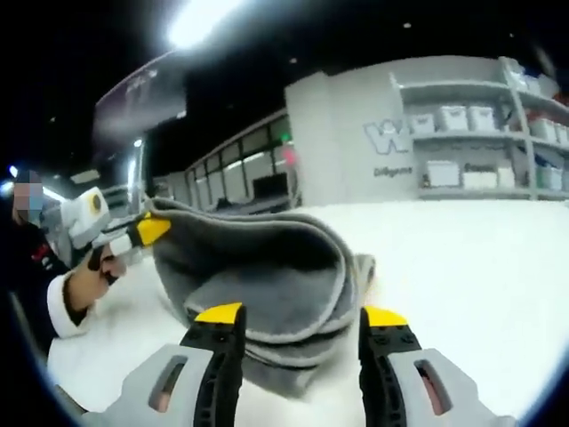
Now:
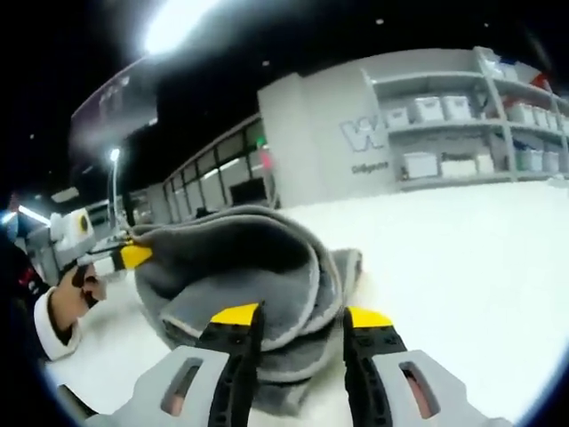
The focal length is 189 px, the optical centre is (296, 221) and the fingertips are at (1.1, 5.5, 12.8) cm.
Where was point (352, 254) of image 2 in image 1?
[367, 260]
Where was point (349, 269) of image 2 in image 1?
[363, 273]
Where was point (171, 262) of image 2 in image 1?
[190, 248]
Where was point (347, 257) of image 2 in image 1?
[362, 261]
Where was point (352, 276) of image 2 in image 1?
[365, 279]
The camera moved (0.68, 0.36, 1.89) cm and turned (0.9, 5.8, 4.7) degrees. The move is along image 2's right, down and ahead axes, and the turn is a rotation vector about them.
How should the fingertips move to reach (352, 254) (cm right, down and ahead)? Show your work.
Match in image 1: (367, 260)
Lens distortion: small
With the camera's turn undone = (367, 260) rotated by (-0.9, -5.8, -4.7) degrees = (349, 257)
Shift in x = 349 − 352 = -3 px, too small to triangulate
Depth by eye ≈ 17.2 cm
Right of the camera ≈ 5.3 cm
Down from the camera ≈ 3.2 cm
Offset = (right, down, depth) − fingertips = (5.3, 3.2, 17.2) − (1.1, 5.5, 12.8) = (4.2, -2.3, 4.4) cm
Between the fingers? no
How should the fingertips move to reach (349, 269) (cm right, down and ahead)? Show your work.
Match in image 1: (363, 273)
Lens distortion: small
With the camera's turn undone = (363, 273) rotated by (-0.9, -5.8, -4.7) degrees = (346, 270)
Shift in x = 346 − 349 = -3 px, too small to triangulate
Depth by eye ≈ 15.6 cm
Right of the camera ≈ 4.6 cm
Down from the camera ≈ 4.2 cm
Offset = (right, down, depth) − fingertips = (4.6, 4.2, 15.6) − (1.1, 5.5, 12.8) = (3.5, -1.3, 2.8) cm
Between the fingers? no
